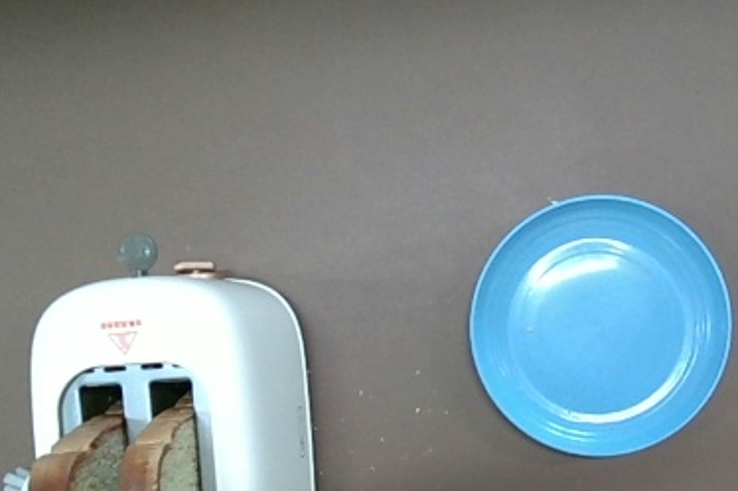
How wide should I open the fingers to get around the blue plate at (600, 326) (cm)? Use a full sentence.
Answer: The breadth of the blue plate at (600, 326) is about 19.9 cm.
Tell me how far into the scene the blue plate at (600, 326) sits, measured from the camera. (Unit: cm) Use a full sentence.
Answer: The blue plate at (600, 326) appears at a camera distance of 59.7 cm.
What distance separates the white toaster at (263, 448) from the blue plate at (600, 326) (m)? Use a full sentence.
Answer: The real-world distance between the white toaster at (263, 448) and the blue plate at (600, 326) is approximately 0.274 m.
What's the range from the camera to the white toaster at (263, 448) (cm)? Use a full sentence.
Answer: Along the camera's viewing axis, the white toaster at (263, 448) is 46.6 cm out.
